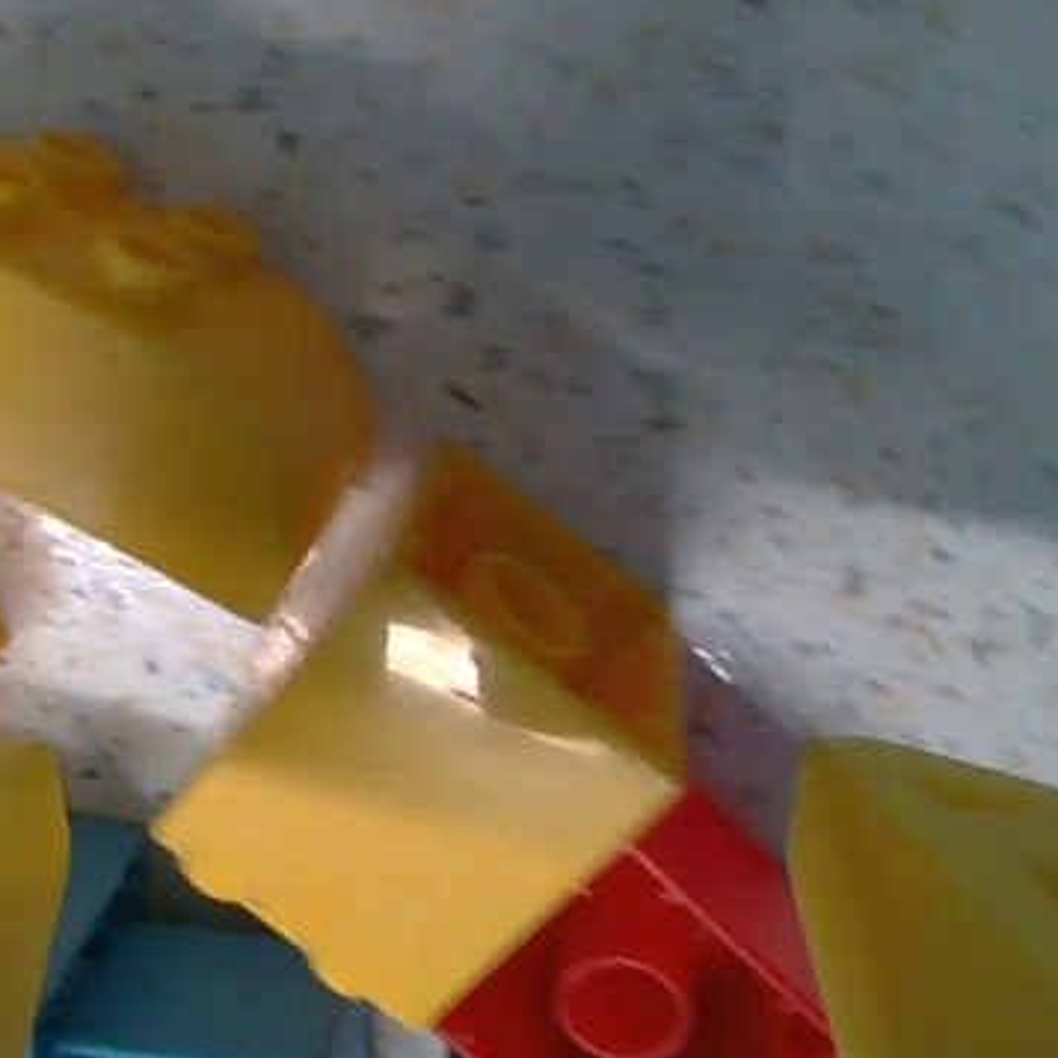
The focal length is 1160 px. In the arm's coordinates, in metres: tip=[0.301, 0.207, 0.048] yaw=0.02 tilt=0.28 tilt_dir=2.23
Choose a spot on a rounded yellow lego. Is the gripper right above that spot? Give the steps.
Rounded yellow lego: pixel (19, 339)
Going straight down, the gripper lands at: (437, 750)
Gap right in the image ~ -0.034 m
Gap up in the image ~ 0.036 m
Image right, in the arm's axes = (cos(yaw), sin(yaw)) = (cos(0.02), sin(0.02)) = (1.000, 0.020)
Image up, in the arm's axes = (-sin(yaw), cos(yaw)) = (-0.020, 1.000)
Move = gap right * image right + gap up * image up = -0.034 * (1.000, 0.020) + 0.036 * (-0.020, 1.000) = (-0.035, 0.035) m
New position = tip + move = (0.301, 0.207) + (-0.035, 0.035) = (0.266, 0.242) m
Length of the move = sqrt((-0.035)**2 + 0.035**2) = 0.049 m
Lined up (within 0.02 m)? 0.049 >= 0.02, so no
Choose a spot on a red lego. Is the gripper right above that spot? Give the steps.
Red lego: pixel (641, 991)
Going straight down, the gripper lands at: (437, 750)
Gap right in the image ~ 0.018 m
Gap up in the image ~ -0.033 m
Image right, in the arm's axes = (cos(yaw), sin(yaw)) = (cos(0.02), sin(0.02)) = (1.000, 0.020)
Image up, in the arm's axes = (-sin(yaw), cos(yaw)) = (-0.020, 1.000)
Move = gap right * image right + gap up * image up = 0.018 * (1.000, 0.020) + (-0.033) * (-0.020, 1.000) = (0.019, -0.033) m
New position = tip + move = (0.301, 0.207) + (0.019, -0.033) = (0.320, 0.174) m
Length of the move = sqrt(0.019**2 + (-0.033)**2) = 0.038 m
Lined up (within 0.02 m)? 0.038 >= 0.02, so no
